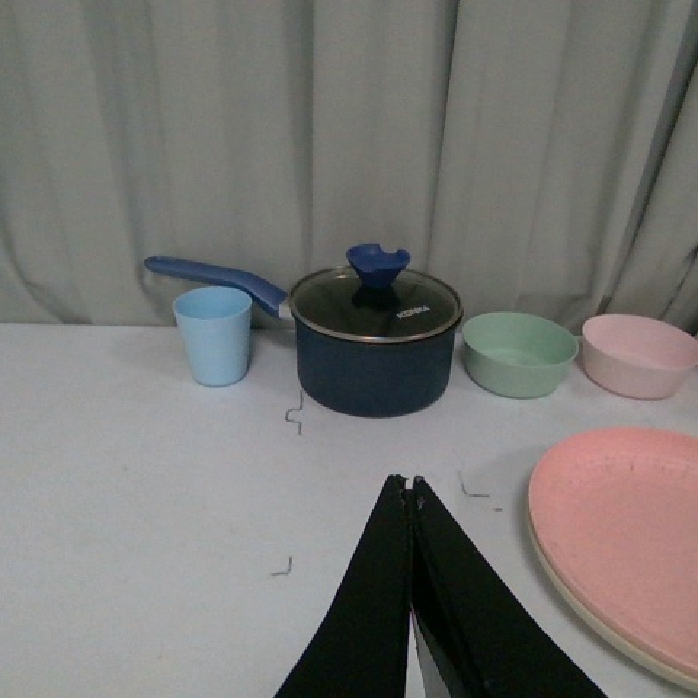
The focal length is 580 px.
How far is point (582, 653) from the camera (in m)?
0.344
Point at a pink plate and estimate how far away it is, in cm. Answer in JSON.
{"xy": [669, 537], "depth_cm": 41.5}
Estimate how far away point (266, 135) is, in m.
0.558
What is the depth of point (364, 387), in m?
0.532
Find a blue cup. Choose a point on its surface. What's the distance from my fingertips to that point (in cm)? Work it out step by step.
Where the fingertips would meet: pixel (392, 479), depth ≈ 10.2 cm
Blue cup: pixel (214, 313), depth ≈ 60.3 cm
Forward = object depth − fingertip depth = 60.3 − 10.2 = 50.1 cm
Right of the fingertips ≈ -14.0 cm
Down from the fingertips ≈ -6.7 cm
Straight-line distance = √(forward² + right² + down²) = √(50.1² + (-14.0)² + (-6.7)²) = 52.4 cm
